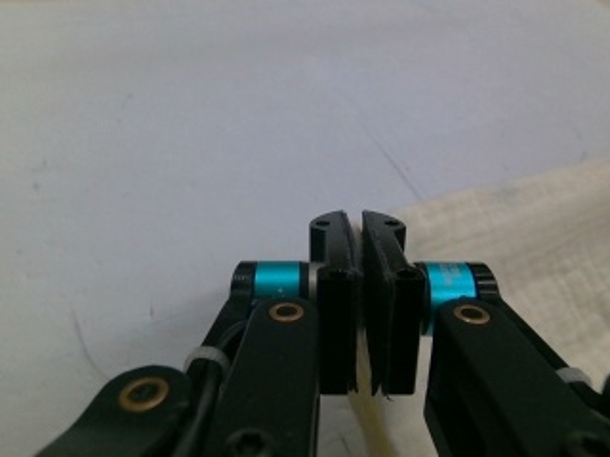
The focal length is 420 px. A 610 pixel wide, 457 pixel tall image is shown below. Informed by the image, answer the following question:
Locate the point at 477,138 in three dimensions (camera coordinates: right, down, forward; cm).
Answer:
(9.5, -5.0, 22.5)

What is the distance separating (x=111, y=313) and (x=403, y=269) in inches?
3.95

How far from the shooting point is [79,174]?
165 millimetres

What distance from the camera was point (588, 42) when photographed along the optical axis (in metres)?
0.326

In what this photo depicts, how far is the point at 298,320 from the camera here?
6.8cm

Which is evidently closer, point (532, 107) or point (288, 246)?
point (288, 246)

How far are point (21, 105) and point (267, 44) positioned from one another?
0.130 m

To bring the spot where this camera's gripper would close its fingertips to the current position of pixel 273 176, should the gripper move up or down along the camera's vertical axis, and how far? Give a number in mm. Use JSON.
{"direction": "up", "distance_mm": 30}

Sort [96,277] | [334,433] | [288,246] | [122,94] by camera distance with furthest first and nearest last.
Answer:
[122,94] > [288,246] > [96,277] > [334,433]

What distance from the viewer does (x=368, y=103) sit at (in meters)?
0.225

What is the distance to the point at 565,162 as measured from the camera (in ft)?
0.744

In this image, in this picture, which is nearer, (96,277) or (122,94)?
(96,277)

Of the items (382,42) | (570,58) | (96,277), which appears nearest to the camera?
(96,277)

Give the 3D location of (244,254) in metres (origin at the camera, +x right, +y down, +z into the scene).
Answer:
(-0.023, 0.010, 0.157)

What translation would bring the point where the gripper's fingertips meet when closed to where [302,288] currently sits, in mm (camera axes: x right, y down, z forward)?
(-12, 5, -30)

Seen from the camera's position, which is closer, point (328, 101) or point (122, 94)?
point (122, 94)

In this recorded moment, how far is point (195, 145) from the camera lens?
0.184 m

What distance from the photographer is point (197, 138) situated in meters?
0.187

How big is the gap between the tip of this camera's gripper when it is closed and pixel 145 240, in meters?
0.080

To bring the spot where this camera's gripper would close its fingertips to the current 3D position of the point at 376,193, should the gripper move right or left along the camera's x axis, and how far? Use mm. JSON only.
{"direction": "right", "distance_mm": 21}

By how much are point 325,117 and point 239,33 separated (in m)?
0.082

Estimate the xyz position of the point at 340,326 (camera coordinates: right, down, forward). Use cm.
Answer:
(0.7, 1.9, 8.1)

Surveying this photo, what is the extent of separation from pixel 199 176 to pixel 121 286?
0.057 m

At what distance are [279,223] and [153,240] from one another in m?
0.048

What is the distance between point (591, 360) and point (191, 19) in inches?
10.31

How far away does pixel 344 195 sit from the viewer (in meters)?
0.183

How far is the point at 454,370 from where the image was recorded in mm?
64
